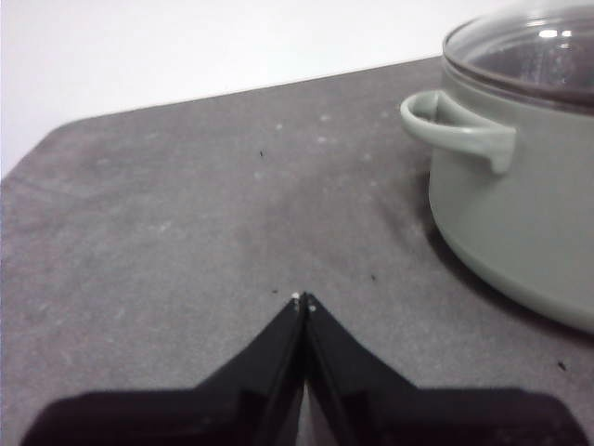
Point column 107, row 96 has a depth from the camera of 708 millimeters.
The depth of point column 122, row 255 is 367 millimeters.
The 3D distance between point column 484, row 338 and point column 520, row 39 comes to 208 millimeters.
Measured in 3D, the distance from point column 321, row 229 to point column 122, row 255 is 174 millimeters.
